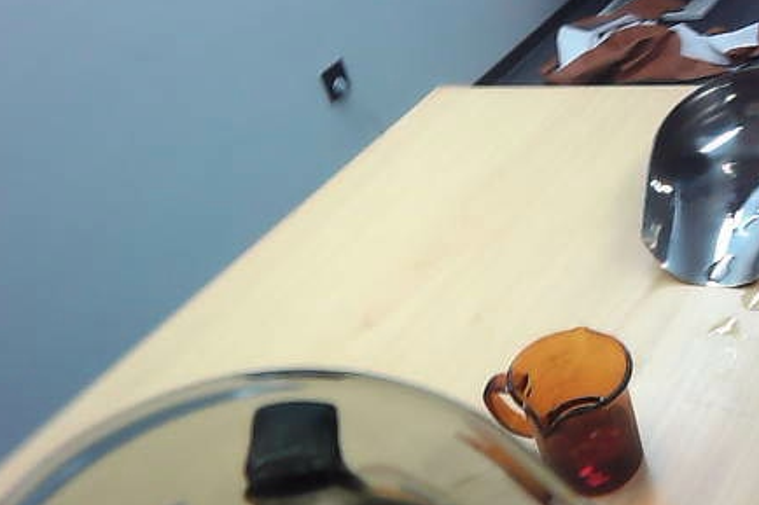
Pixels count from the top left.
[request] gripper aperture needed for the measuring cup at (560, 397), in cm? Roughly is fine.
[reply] around 8 cm
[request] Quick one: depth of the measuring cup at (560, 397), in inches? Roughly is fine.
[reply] around 15 in
